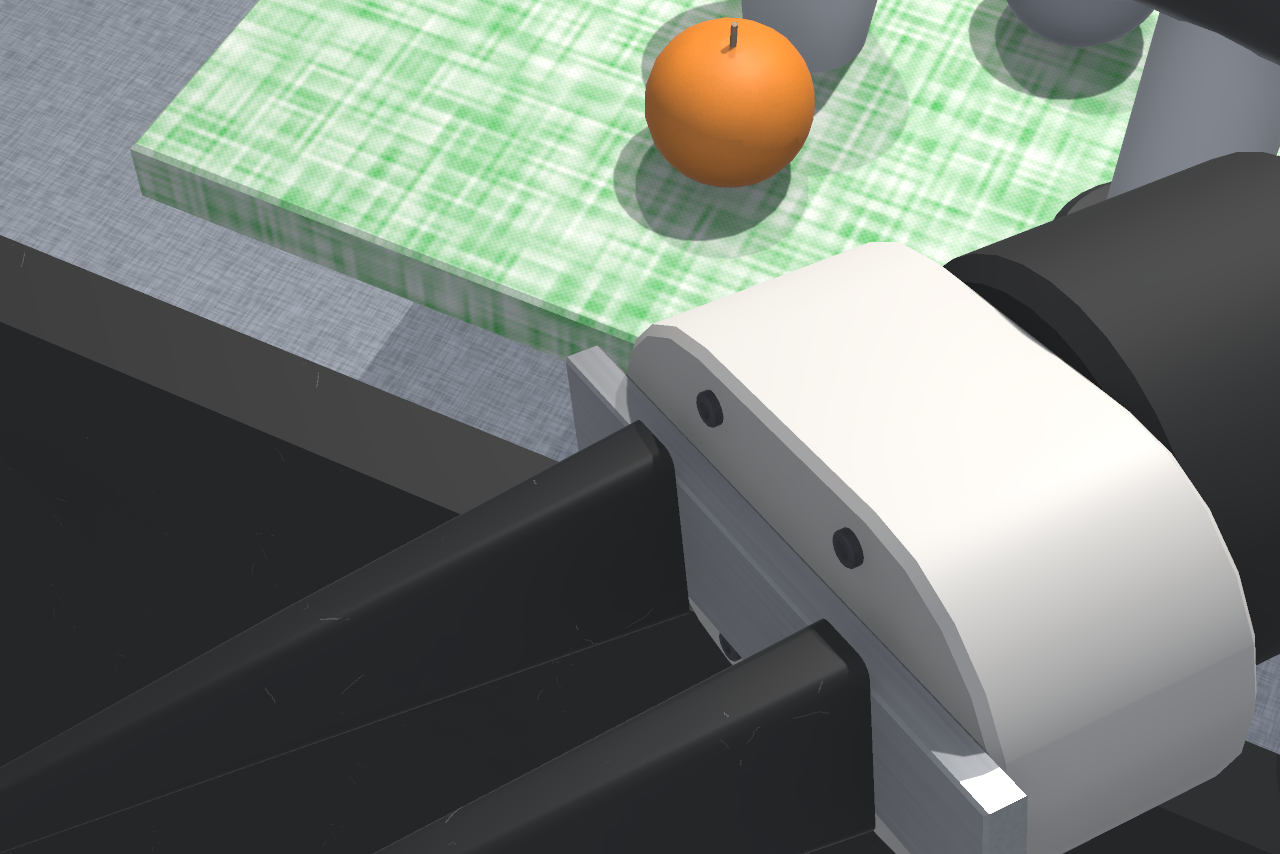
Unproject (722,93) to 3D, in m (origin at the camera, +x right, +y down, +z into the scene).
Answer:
(0.029, -0.118, 0.741)

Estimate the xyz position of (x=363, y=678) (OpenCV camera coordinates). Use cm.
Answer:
(-3.6, 3.3, 27.3)

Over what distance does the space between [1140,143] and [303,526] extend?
335 mm

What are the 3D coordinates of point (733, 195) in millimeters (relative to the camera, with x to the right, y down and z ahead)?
(35, -87, 783)

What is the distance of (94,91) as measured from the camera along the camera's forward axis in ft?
6.806

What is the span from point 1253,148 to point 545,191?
0.864ft

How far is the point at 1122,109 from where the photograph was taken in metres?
0.812

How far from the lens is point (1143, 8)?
79.7 cm

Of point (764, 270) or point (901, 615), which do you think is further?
point (764, 270)

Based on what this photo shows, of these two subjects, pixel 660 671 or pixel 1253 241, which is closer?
pixel 1253 241

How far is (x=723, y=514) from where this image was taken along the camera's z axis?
0.901ft

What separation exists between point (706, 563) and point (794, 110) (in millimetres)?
488

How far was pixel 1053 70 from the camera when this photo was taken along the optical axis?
82.4 centimetres

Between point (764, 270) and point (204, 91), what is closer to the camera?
point (764, 270)

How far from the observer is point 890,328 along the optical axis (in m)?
0.274

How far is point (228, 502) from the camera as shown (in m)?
0.459

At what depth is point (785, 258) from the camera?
76.5 centimetres

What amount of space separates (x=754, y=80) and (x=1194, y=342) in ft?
1.618

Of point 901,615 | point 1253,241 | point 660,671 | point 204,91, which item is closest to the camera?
point 901,615

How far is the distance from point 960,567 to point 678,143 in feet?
1.730

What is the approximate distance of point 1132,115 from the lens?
67.3 centimetres

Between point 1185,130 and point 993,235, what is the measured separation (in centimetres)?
13.6

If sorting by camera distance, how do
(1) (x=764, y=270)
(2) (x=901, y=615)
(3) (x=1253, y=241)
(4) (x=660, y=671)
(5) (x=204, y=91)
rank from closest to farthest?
1. (2) (x=901, y=615)
2. (3) (x=1253, y=241)
3. (4) (x=660, y=671)
4. (1) (x=764, y=270)
5. (5) (x=204, y=91)
